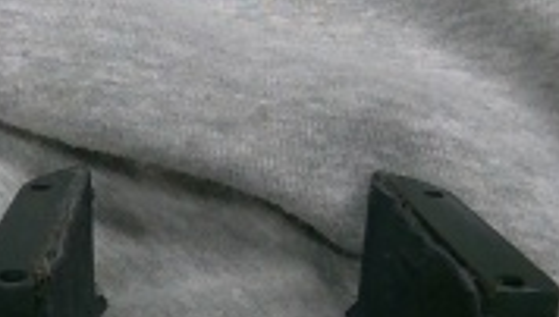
Question: How much distance lies between pixel column 92, row 10 and pixel column 406, row 20, point to point?
A. 3.2 inches B. 2.2 inches C. 4.5 inches D. 6.5 inches
Answer: B

Question: How much distance lies between pixel column 309, row 280 and pixel column 221, row 240, point to point?
Answer: 0.6 inches

Question: How much distance lies between pixel column 23, row 236 and pixel column 95, row 258, point to point?
Answer: 0.9 inches

Question: Which one is less deep in the scene, pixel column 309, row 280 or pixel column 406, row 20?
A. pixel column 406, row 20 B. pixel column 309, row 280
Answer: B

